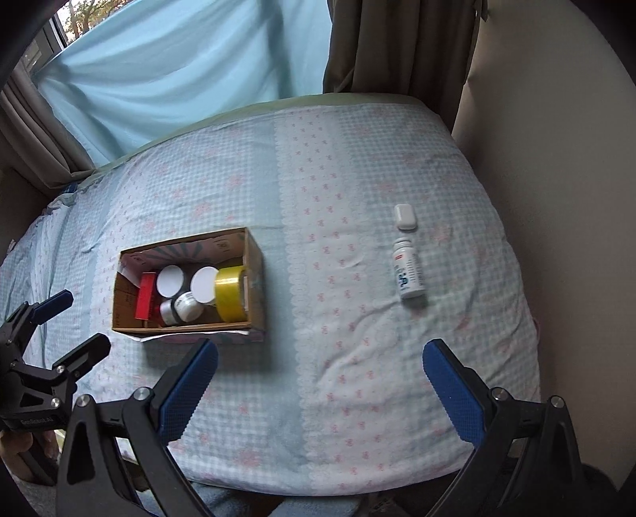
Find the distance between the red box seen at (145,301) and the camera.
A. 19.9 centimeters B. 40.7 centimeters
B
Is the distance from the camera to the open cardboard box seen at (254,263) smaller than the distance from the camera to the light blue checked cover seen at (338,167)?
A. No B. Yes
B
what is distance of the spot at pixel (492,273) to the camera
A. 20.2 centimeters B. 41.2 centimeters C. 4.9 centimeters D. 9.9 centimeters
B
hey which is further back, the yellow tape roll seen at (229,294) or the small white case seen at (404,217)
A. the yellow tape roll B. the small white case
B
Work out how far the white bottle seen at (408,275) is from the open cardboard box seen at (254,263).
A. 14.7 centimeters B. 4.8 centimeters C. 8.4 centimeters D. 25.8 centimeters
D
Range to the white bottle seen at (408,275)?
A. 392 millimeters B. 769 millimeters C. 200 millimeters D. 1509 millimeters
A
